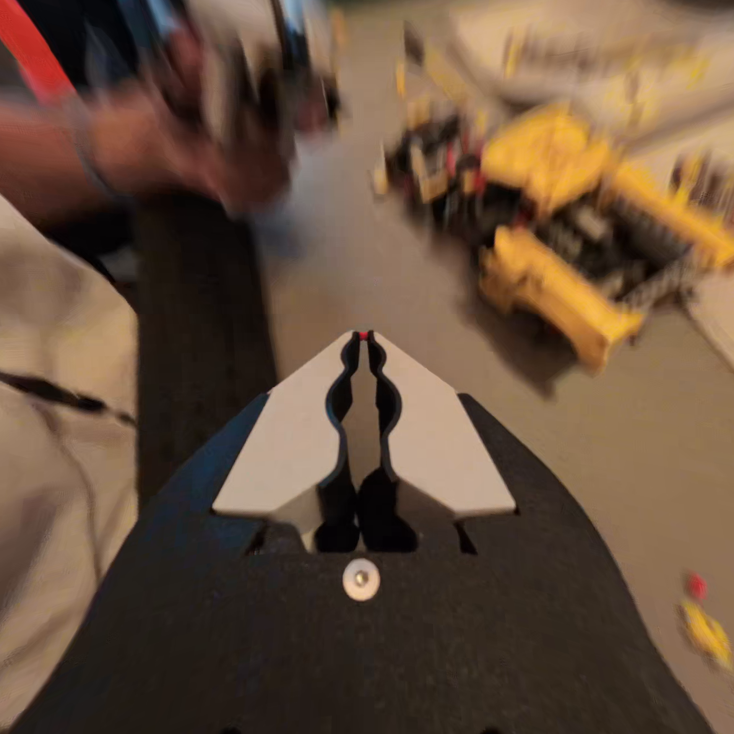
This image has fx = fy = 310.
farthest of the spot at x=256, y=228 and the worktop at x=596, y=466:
The spot at x=256, y=228
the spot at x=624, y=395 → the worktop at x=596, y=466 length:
5.2 centimetres
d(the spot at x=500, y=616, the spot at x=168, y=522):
6.2 centimetres
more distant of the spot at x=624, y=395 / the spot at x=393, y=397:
The spot at x=624, y=395
